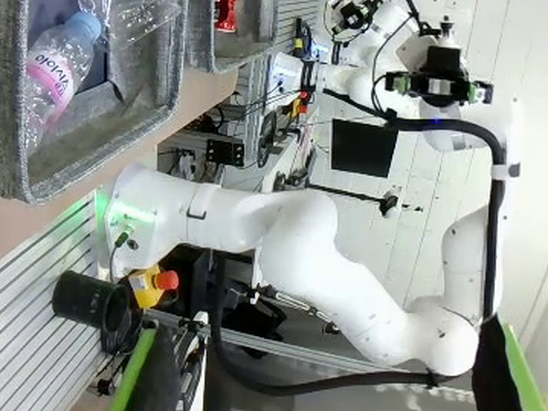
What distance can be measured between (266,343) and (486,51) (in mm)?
2439

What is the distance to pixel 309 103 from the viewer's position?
2471 millimetres

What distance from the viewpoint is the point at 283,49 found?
210.6 centimetres

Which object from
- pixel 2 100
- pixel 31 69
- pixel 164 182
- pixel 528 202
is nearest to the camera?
pixel 2 100

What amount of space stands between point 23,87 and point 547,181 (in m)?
3.837

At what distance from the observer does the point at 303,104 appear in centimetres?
242.8

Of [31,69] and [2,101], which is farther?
[31,69]

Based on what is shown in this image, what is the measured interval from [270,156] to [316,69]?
401mm

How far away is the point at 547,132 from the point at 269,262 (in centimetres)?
324.4

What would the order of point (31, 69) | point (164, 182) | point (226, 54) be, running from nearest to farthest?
point (31, 69), point (226, 54), point (164, 182)

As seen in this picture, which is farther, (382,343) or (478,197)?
(478,197)

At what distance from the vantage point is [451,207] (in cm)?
378.1

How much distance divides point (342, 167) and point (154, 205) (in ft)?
7.759

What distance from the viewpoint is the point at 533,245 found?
3.759 meters

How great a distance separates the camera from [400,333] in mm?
870

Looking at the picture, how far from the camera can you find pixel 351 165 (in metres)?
3.205

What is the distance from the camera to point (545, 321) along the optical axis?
368.4 centimetres

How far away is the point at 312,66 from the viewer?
7.047 ft

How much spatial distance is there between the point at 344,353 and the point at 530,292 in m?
1.519

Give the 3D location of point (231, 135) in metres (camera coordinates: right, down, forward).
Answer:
(-0.166, -0.271, 2.133)

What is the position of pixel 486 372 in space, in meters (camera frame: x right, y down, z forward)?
(0.053, 0.042, 0.128)

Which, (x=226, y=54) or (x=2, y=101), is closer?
(x=2, y=101)

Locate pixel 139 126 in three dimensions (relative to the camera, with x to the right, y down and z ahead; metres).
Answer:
(-0.138, -0.081, 0.555)
